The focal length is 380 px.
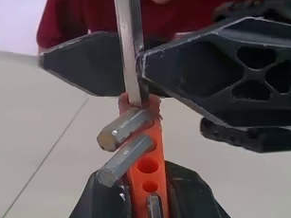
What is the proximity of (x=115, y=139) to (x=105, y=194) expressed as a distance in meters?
0.01

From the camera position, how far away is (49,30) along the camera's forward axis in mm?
940

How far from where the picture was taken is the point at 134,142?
84 millimetres

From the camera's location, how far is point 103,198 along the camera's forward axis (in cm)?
7.4

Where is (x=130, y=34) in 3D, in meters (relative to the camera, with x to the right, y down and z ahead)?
(-0.004, -0.017, 0.088)

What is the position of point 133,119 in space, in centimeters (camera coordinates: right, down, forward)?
(-0.3, 0.3, 8.7)

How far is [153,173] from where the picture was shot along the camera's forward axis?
0.266 ft

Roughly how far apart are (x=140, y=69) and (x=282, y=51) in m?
0.04

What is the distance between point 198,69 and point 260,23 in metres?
0.02

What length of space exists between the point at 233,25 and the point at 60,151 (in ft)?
1.16

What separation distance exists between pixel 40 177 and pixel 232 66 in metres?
0.32

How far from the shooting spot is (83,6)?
0.87 metres

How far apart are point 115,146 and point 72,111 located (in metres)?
0.45

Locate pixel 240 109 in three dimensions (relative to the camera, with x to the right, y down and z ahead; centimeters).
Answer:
(2.6, 0.0, 10.7)

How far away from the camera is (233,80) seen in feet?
0.34

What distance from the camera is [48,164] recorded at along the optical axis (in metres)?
0.40

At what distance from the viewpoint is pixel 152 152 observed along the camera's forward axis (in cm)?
8.4

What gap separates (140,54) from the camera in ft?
0.30
